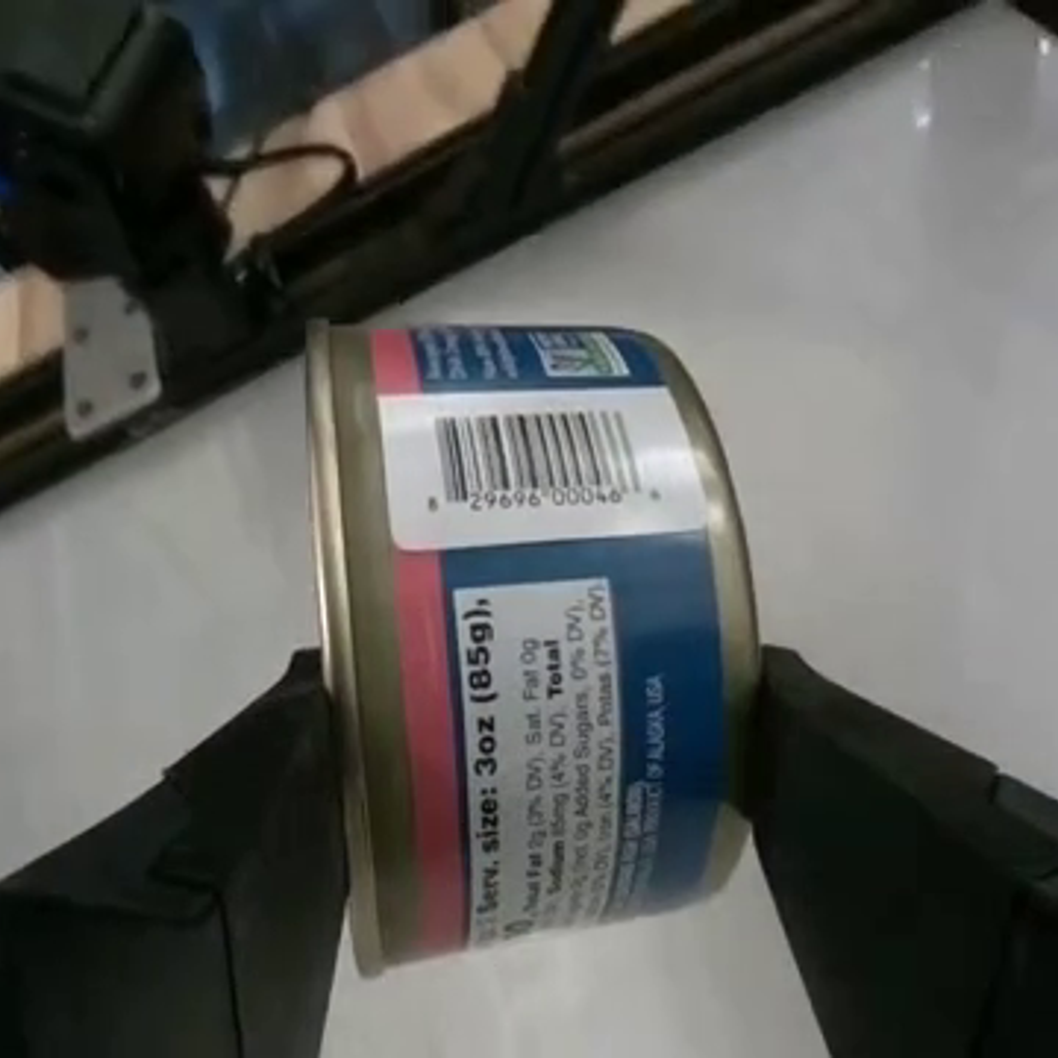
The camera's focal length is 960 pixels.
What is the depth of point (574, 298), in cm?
39.0
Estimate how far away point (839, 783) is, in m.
0.08
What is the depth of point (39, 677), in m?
0.39
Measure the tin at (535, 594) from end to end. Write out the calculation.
Real size ~ 6.4 cm
Opposite edges: (509, 329), (569, 928)
Size in the image = sqrt((569 - 509)**2 + (928 - 329)**2) = 602 px
